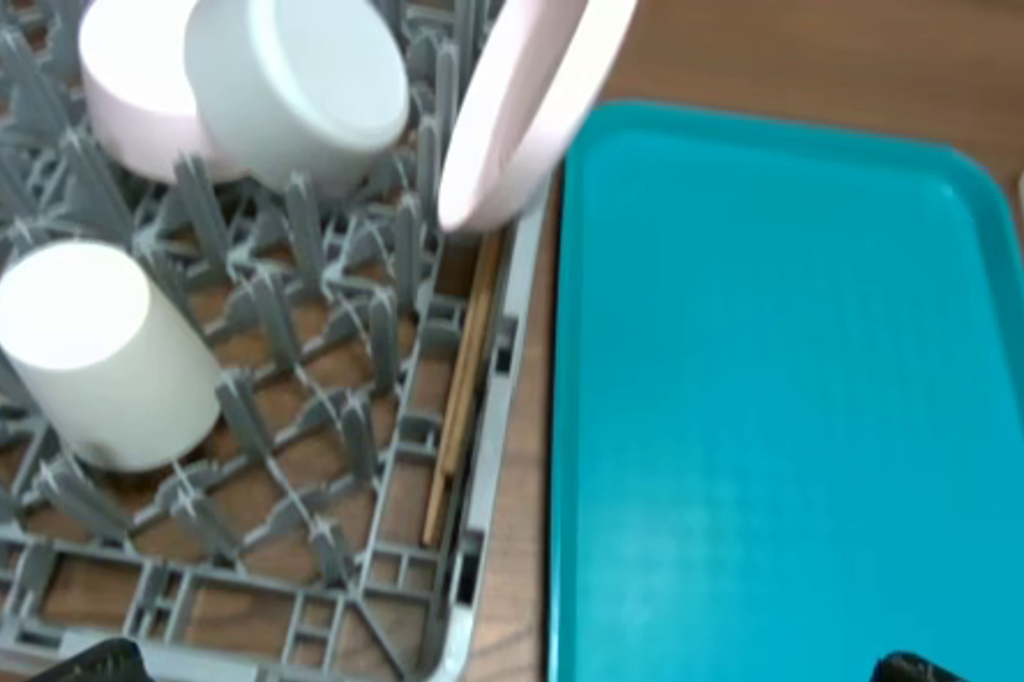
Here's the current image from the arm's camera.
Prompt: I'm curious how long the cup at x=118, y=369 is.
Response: 101 millimeters

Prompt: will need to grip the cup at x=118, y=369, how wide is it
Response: 62 millimeters

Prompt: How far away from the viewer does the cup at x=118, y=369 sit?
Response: 284 millimeters

